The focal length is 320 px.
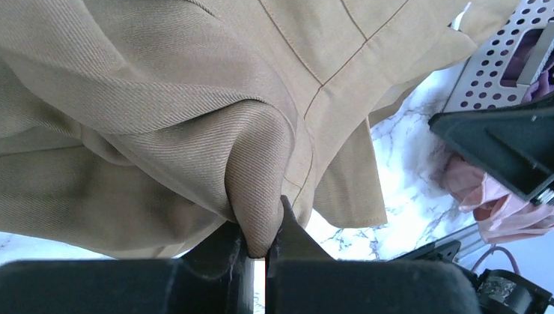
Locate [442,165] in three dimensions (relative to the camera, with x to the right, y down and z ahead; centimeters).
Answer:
(22.7, 1.2, 44.0)

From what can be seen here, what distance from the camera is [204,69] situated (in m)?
0.114

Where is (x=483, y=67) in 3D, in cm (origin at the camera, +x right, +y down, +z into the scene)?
(25.4, -11.0, 39.3)

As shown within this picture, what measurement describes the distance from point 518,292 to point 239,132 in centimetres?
48.3

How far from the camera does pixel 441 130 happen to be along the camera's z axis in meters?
0.244

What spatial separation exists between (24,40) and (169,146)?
47mm

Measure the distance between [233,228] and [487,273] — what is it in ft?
1.653

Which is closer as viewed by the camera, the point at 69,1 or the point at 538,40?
the point at 69,1

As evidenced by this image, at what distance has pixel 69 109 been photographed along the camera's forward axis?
0.315 feet

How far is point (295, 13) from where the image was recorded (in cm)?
18.9

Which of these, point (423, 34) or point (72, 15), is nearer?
point (72, 15)

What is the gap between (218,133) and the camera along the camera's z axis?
102 mm

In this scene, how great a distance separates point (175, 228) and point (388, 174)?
268mm

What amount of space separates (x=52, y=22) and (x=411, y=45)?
0.681 feet

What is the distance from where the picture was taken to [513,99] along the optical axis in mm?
348

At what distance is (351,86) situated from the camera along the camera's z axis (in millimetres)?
216

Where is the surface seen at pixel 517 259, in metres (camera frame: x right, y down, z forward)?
(0.519, 0.221, 0.681)

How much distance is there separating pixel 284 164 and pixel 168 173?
3.8cm

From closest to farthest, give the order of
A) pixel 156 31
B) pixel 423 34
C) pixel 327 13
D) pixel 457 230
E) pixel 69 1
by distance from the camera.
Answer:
pixel 69 1, pixel 156 31, pixel 327 13, pixel 423 34, pixel 457 230

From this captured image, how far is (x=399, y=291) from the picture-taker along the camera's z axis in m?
0.031

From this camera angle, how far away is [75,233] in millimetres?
162

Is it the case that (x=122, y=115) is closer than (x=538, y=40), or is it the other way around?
(x=122, y=115)

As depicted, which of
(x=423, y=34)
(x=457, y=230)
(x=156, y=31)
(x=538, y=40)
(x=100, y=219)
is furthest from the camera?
(x=457, y=230)
